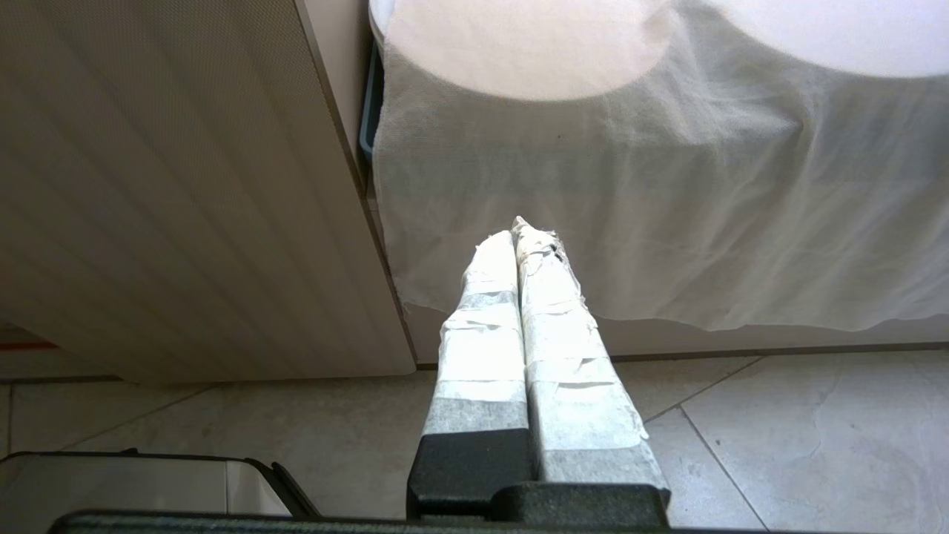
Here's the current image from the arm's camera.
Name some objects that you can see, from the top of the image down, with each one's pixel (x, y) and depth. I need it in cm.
1. white cloth: [737, 181], 36.9 cm
2. beige cabinet: [182, 198], 34.9 cm

